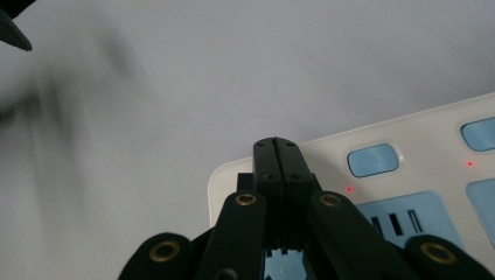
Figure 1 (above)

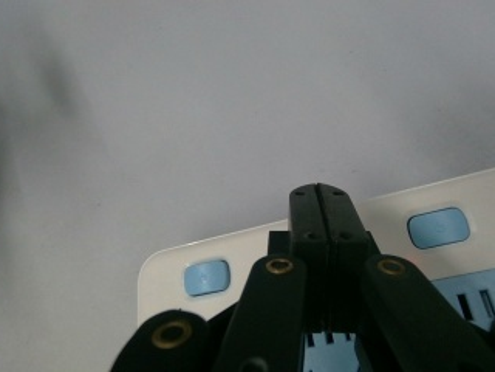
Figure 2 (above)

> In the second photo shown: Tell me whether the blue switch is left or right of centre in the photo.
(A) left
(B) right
(B)
